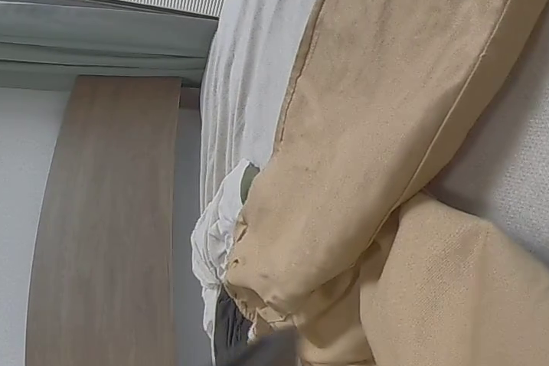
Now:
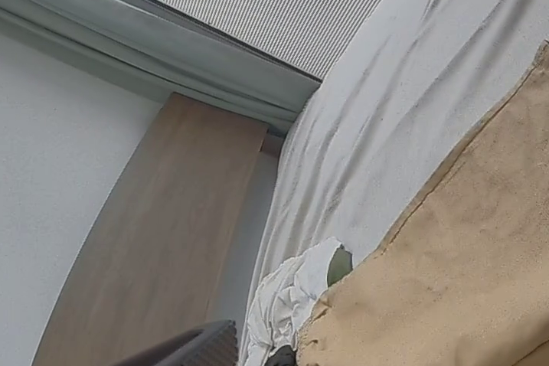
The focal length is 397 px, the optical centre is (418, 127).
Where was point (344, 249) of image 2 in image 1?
[253, 165]
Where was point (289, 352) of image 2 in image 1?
[230, 284]
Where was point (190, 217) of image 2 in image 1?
[127, 191]
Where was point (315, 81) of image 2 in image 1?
[213, 20]
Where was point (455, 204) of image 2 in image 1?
[318, 77]
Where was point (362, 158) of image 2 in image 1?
[252, 72]
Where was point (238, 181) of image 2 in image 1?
[165, 141]
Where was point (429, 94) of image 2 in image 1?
out of view
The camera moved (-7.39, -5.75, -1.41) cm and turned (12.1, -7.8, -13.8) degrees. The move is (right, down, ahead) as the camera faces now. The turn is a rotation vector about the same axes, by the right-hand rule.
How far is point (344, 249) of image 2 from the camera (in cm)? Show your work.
Match in image 1: (253, 165)
Lens distortion: too large to triangulate
Estimated depth: about 57.4 cm
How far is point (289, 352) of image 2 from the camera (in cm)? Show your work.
Match in image 1: (230, 284)
Lens distortion: too large to triangulate
Estimated depth: about 51.8 cm
